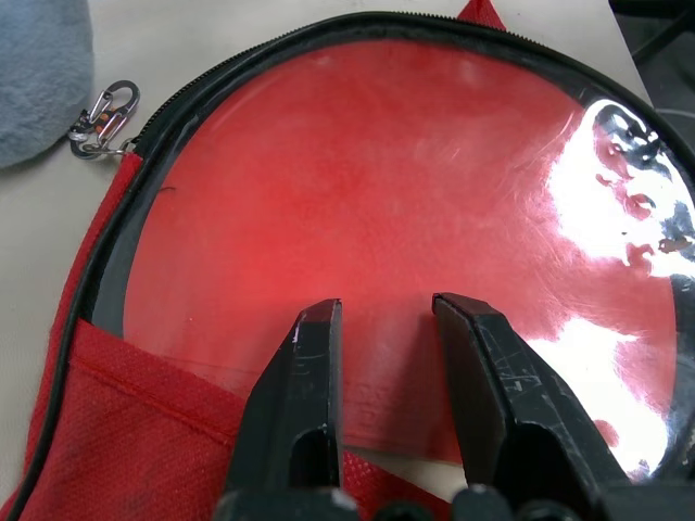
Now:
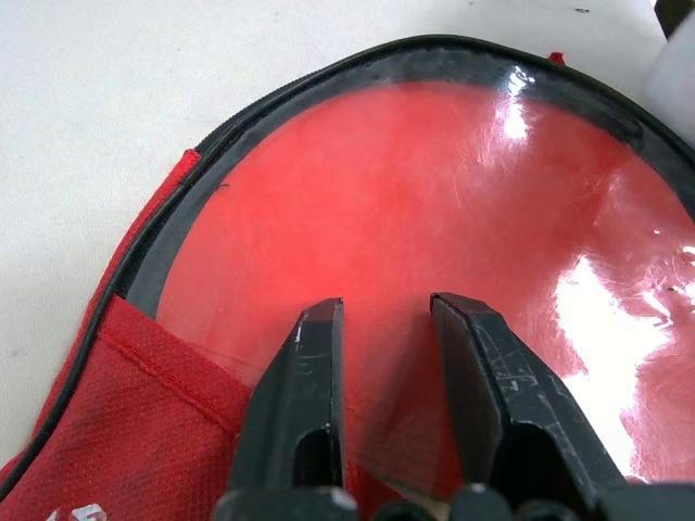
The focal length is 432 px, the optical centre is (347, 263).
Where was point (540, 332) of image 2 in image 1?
[504, 288]
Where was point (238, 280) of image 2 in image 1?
[200, 285]
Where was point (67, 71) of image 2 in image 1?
out of view
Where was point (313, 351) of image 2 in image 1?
on the gripper
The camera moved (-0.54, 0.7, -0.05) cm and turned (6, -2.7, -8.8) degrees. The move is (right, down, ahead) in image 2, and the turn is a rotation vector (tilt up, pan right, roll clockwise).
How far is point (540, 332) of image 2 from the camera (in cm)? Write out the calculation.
Match in image 1: (504, 288)
Lens distortion: small
Without the rotation = (504, 288) rotated by (-6, 2.7, 8.8) degrees = (520, 361)
Parallax in y = 361 − 332 = 29 px
Pixels from centre = 361 − 263 = 98 px
Depth = (focal length × move down − pixels from centre × move ahead) ÷ parallax = (432 × 0.7 − 98 × (-0.05)) ÷ 29 = (302.4 − (-4.9)) ÷ 29 = 307.3 ÷ 29 = 10.6 cm
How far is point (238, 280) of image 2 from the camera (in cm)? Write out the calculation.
Match in image 1: (200, 285)
Lens distortion: small
Without the rotation = (200, 285) rotated by (-6, 2.7, 8.8) degrees = (216, 309)
Parallax in y = 309 − 280 = 29 px
Pixels from centre = 309 − 263 = 46 px
Depth = (focal length × move down − pixels from centre × move ahead) ÷ parallax = (432 × 0.7 − 46 × (-0.05)) ÷ 29 = (302.4 − (-2.3)) ÷ 29 = 304.7 ÷ 29 = 10.5 cm
